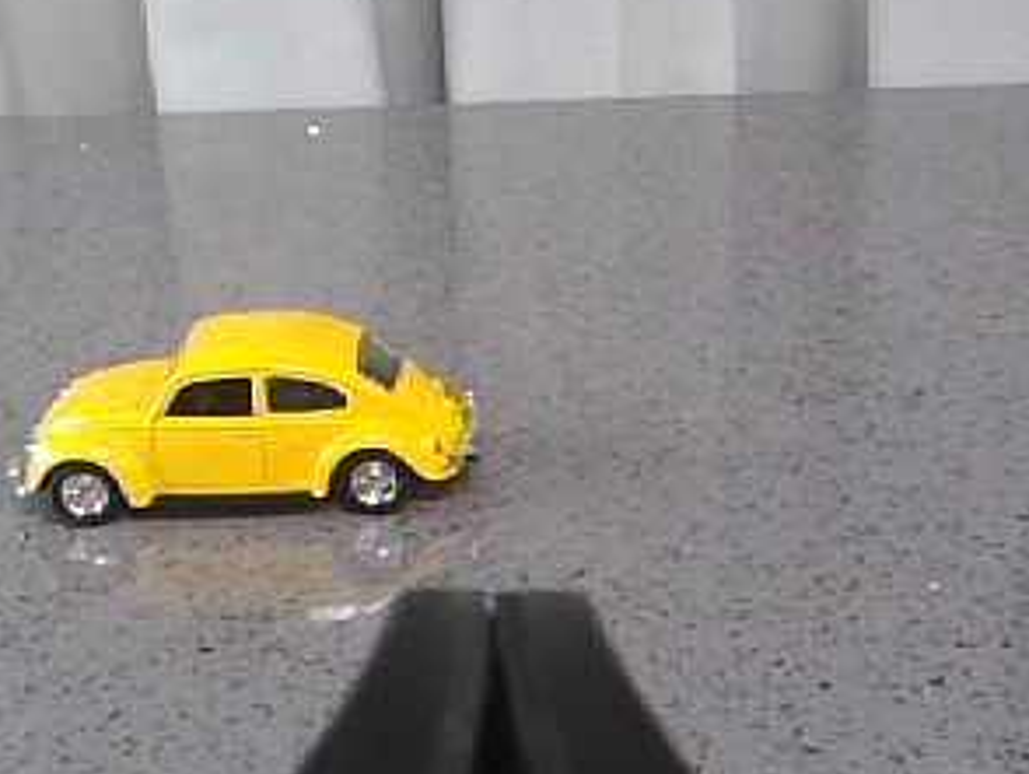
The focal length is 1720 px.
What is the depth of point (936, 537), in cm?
38.4
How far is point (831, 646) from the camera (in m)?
0.346
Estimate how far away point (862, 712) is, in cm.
32.5
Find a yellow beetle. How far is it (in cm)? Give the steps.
Position in the image: (278, 401)
Endpoints: (41, 422), (475, 406)
Span in pixels = √((475 − 41)² + (422 − 406)²) = 434 px
Physical span ≈ 10.3 cm
Depth = focal length × physical span / span in pixels = 1720 × 10.3 / 434 = 40.8 cm
